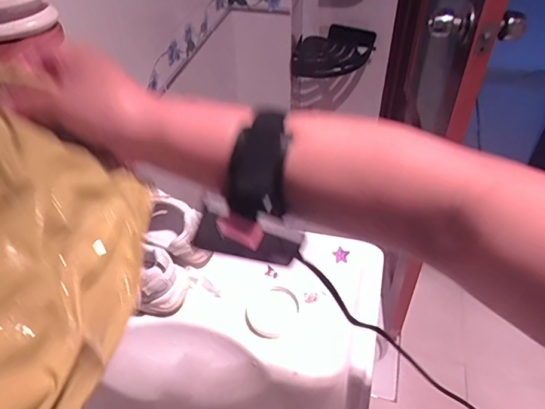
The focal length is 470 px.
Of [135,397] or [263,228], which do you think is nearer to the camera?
[263,228]

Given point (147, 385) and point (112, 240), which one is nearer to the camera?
point (112, 240)

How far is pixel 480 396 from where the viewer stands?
55.98 inches

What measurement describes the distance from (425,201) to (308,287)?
0.349 meters

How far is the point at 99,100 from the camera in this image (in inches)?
11.93

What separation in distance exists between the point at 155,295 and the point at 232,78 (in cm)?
93.0

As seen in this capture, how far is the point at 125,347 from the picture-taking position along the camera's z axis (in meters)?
0.591

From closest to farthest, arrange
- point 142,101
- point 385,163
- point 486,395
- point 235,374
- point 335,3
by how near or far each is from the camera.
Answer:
1. point 385,163
2. point 142,101
3. point 235,374
4. point 335,3
5. point 486,395

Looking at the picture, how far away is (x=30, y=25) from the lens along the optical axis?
456mm

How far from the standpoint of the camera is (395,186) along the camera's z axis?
0.895 feet

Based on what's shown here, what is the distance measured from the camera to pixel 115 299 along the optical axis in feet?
0.987

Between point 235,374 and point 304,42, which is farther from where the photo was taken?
point 304,42

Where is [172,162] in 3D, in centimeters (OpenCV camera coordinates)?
(-6.6, -2.8, 31.0)

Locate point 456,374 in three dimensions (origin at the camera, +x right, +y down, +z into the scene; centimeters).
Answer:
(56.0, 51.6, 142.6)

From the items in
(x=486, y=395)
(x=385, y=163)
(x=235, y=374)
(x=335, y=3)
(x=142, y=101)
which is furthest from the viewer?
(x=486, y=395)

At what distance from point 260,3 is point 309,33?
0.228 metres

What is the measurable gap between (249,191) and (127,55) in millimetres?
924

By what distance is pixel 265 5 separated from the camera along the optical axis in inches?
45.50

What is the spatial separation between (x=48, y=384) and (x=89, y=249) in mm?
77

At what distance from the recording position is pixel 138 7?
1034 mm

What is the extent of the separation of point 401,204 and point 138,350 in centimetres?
44.0

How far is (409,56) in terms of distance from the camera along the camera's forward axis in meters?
1.273

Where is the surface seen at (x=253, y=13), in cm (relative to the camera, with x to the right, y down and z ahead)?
(-4.9, -48.4, 118.6)
